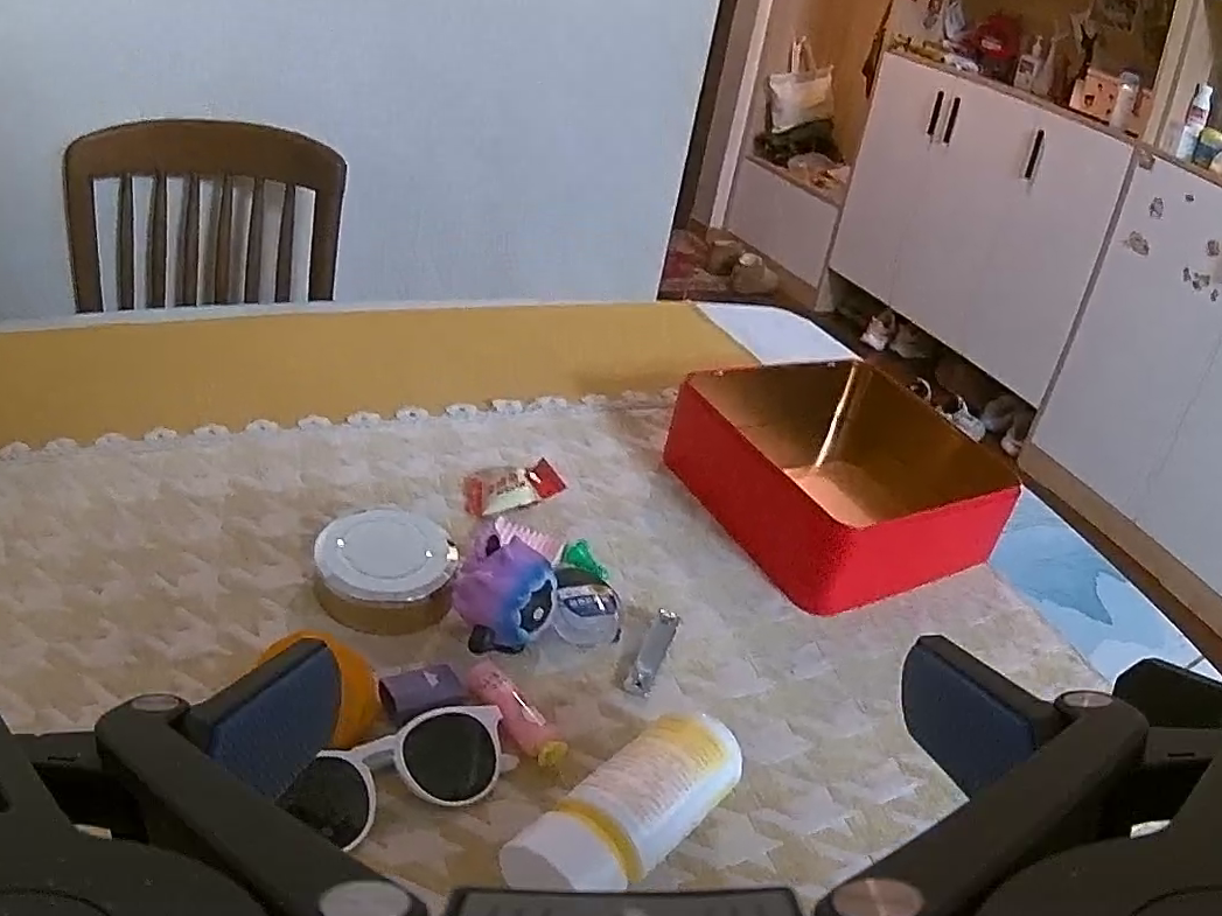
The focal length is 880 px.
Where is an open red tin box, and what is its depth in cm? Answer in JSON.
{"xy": [846, 529], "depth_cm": 46.0}
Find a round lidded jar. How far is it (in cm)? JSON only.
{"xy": [385, 570], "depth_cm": 42.5}
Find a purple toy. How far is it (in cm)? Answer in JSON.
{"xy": [503, 593], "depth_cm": 40.2}
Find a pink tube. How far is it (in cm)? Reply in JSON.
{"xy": [514, 711], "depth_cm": 37.6}
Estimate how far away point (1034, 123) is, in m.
2.12
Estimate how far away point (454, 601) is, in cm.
41.3
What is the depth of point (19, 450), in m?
0.47
